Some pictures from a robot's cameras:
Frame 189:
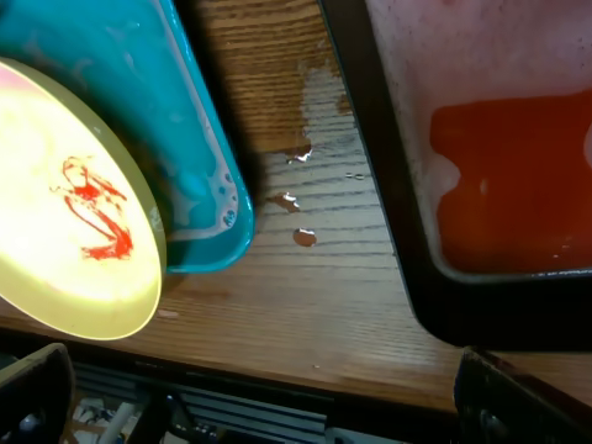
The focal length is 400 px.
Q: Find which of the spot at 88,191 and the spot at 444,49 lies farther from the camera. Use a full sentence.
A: Ranking the spot at 88,191 and the spot at 444,49 by depth, the farther comes out as the spot at 88,191.
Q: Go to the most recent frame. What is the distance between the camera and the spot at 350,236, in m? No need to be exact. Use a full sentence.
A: The spot at 350,236 has a depth from the camera of 0.21 metres.
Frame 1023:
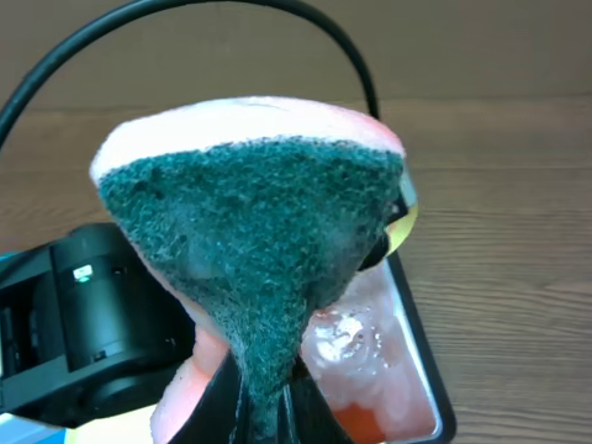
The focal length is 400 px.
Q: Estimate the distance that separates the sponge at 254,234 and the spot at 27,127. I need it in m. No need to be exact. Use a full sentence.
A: As the crow flies, the sponge at 254,234 to the spot at 27,127 is 0.93 metres.
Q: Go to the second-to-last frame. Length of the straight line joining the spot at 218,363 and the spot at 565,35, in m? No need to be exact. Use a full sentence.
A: The spot at 218,363 and the spot at 565,35 sit about 0.29 metres from each other.
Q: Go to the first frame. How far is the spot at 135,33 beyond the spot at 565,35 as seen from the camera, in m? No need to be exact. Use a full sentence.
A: The distance from the camera to the spot at 135,33 exceeds that to the spot at 565,35 by 0.04 metres.
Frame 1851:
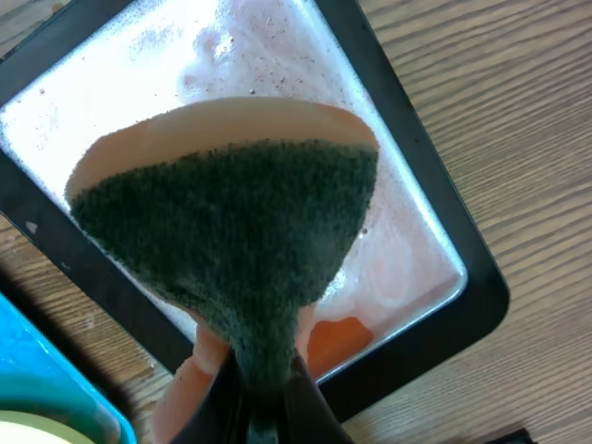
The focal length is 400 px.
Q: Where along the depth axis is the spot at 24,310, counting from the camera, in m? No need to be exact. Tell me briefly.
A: The spot at 24,310 sits 0.23 metres from the camera.
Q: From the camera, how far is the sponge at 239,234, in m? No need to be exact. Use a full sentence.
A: In this image, the depth of the sponge at 239,234 is roughly 0.07 metres.
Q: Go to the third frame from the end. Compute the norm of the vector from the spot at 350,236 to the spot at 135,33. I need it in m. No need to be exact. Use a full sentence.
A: Measured in 3D, the distance from the spot at 350,236 to the spot at 135,33 is 0.14 metres.
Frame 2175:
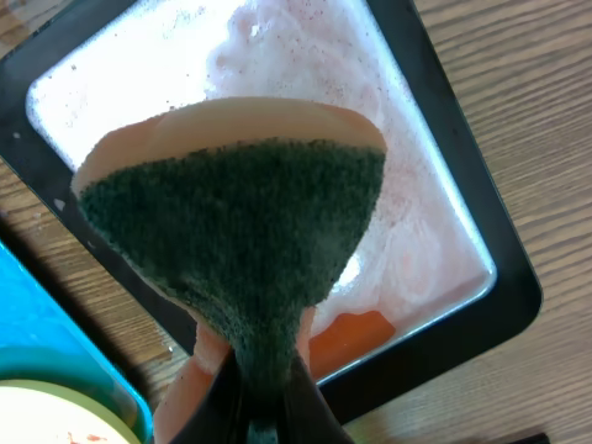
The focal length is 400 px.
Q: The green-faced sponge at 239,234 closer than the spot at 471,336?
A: Yep
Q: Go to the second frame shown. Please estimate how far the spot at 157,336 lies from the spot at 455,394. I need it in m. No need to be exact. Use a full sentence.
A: A straight line from the spot at 157,336 to the spot at 455,394 would be 0.46 metres long.
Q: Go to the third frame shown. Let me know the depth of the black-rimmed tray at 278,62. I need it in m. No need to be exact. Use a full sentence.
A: The black-rimmed tray at 278,62 has a depth from the camera of 0.21 metres.
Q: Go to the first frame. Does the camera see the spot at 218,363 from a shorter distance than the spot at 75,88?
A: Nope
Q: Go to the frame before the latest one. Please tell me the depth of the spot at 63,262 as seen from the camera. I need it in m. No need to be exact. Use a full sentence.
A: From the lens, the spot at 63,262 is about 0.19 metres away.
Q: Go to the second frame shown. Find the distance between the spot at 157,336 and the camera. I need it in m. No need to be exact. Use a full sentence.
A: In camera coordinates, the spot at 157,336 has a depth of 0.16 metres.
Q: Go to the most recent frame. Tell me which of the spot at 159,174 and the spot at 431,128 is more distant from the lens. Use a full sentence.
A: Between the spot at 159,174 and the spot at 431,128, the object deeper in the scene is the spot at 431,128.
